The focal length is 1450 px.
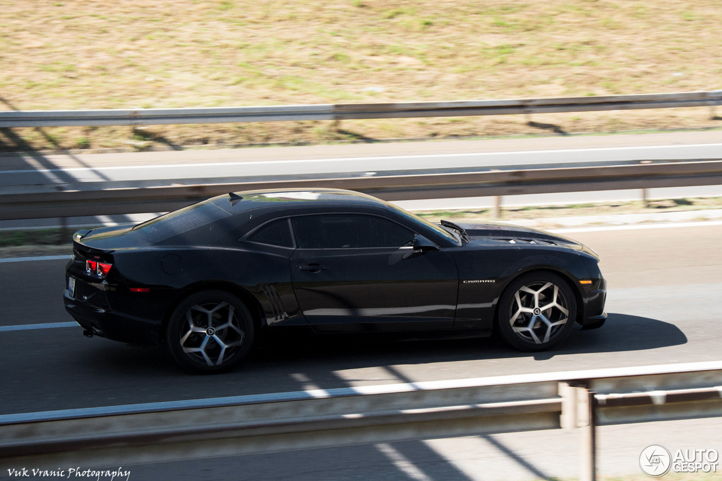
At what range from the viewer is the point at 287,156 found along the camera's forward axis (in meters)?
29.3

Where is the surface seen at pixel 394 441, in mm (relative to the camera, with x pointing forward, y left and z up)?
(5035, -117, -698)

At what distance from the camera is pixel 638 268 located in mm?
16437

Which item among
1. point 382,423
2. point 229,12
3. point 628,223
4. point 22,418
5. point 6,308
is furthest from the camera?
point 229,12

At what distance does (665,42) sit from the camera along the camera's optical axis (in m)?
43.9

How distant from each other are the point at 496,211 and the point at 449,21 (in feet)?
80.9

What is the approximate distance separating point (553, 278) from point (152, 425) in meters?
6.85

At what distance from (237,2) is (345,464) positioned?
37.9m

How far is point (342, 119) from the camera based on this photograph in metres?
31.6

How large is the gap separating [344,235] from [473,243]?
1146mm

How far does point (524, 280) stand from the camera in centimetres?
1116

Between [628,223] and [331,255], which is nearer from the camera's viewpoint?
[331,255]

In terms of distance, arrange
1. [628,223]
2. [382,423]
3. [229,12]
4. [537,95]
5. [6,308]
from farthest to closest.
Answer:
[229,12], [537,95], [628,223], [6,308], [382,423]

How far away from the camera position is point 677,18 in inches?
1859

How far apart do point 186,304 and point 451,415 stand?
5.29m

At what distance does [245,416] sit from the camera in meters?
4.91

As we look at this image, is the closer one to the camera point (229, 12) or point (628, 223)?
point (628, 223)

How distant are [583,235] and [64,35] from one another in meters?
24.0

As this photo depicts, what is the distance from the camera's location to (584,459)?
596 centimetres

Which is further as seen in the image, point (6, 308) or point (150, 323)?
point (6, 308)

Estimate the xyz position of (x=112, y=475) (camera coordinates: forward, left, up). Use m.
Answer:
(7.51, 1.29, -1.22)

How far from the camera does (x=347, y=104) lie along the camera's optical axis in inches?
1287

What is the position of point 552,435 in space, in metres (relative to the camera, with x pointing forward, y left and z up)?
(9.00, -1.19, -1.21)
